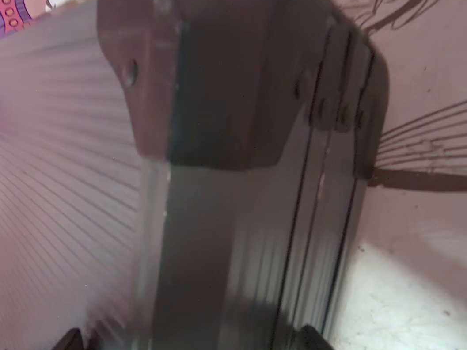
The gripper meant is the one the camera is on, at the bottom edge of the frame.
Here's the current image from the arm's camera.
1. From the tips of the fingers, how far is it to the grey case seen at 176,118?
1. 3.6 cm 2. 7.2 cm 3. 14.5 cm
2.
